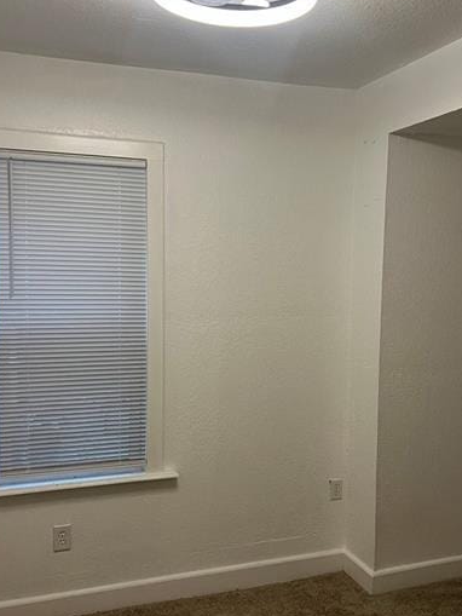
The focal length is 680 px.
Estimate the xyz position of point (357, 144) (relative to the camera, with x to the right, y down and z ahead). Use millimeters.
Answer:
(640, -824, 3441)

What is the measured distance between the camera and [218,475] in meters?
3.34

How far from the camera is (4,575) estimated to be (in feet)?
9.91

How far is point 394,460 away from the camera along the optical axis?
10.9 feet

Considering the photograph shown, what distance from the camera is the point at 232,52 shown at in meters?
2.86

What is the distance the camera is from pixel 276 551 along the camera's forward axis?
3.44 metres

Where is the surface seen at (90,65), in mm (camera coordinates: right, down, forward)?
(-607, -1048, 3045)

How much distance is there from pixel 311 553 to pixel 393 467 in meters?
0.65

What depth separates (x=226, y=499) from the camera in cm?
335

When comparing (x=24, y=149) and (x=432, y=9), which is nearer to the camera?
(x=432, y=9)

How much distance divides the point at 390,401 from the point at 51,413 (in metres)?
1.58

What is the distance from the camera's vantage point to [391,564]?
10.9ft

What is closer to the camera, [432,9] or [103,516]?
[432,9]

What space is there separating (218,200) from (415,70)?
1051mm

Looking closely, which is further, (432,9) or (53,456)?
(53,456)

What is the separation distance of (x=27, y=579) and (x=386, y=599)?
1.67 metres

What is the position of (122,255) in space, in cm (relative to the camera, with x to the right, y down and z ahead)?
(-49, -23, 314)

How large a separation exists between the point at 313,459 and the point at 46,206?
1.79m

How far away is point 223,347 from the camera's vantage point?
3308 millimetres

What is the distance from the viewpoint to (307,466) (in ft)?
11.4

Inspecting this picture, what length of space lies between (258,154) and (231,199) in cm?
26
